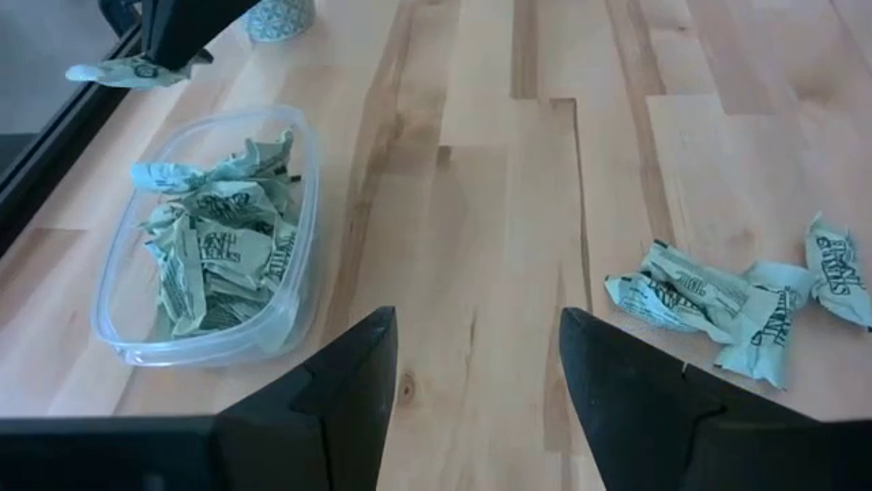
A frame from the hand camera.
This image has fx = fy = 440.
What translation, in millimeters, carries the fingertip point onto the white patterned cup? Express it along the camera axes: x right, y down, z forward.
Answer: -142, -208, 251
